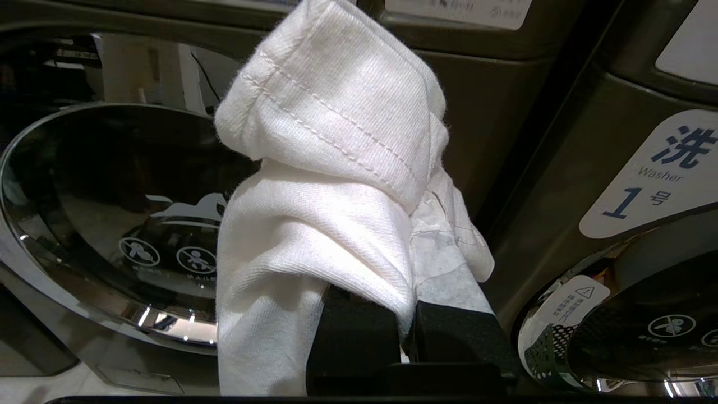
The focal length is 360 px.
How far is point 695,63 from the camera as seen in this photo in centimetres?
25.1

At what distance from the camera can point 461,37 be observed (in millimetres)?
259

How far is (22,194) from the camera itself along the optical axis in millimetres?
395

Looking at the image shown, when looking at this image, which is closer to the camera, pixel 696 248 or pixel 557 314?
pixel 696 248

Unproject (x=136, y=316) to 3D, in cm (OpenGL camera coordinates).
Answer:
(-34.0, -17.6, -55.4)

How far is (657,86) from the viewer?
0.268 m

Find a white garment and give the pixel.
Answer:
[337, 169]

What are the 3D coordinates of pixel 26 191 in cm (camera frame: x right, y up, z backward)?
(-35.8, 1.0, -39.2)

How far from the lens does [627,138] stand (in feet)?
0.977

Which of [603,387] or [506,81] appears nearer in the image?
[506,81]

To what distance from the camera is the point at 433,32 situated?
257 mm

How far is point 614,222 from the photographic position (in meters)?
0.354

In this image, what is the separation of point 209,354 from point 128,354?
180mm

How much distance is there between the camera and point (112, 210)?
1.368ft

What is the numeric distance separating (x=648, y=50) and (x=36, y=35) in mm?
444

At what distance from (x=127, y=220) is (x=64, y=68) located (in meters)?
0.194

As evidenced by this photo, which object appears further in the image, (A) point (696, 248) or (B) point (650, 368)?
(B) point (650, 368)

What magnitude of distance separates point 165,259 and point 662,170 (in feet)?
1.782
